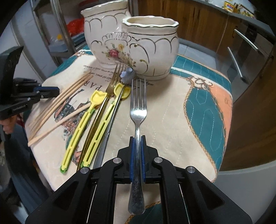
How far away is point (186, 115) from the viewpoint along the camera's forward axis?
0.460 feet

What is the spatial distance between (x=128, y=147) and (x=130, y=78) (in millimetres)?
110

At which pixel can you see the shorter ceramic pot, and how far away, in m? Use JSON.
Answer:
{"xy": [152, 45], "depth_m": 0.111}

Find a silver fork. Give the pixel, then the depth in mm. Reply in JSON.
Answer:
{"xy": [138, 110], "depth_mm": 146}

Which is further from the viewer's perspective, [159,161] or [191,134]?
[191,134]

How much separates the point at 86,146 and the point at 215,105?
0.205m

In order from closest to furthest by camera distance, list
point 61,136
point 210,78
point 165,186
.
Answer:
point 165,186, point 61,136, point 210,78

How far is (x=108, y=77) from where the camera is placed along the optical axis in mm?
184

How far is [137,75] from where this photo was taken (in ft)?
0.563

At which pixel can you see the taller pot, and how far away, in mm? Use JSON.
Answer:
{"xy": [102, 34], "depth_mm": 121}

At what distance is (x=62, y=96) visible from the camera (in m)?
0.169

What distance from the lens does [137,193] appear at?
0.092m

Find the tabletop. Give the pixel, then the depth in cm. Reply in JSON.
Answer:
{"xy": [207, 106], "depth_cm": 14.4}

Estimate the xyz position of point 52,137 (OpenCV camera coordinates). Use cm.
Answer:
(-14.2, 3.9, 13.0)

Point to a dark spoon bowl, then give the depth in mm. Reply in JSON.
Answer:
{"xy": [126, 74], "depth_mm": 161}

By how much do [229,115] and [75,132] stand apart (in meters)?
0.245

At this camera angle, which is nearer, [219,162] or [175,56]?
[219,162]

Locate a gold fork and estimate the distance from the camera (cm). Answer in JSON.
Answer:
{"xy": [114, 81], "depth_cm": 17.4}

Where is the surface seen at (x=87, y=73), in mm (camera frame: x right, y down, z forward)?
(-106, -84, 194)

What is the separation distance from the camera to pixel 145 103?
0.494ft

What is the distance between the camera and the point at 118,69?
0.188 metres

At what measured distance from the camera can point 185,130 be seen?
13.0 centimetres

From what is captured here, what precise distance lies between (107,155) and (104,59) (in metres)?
0.162
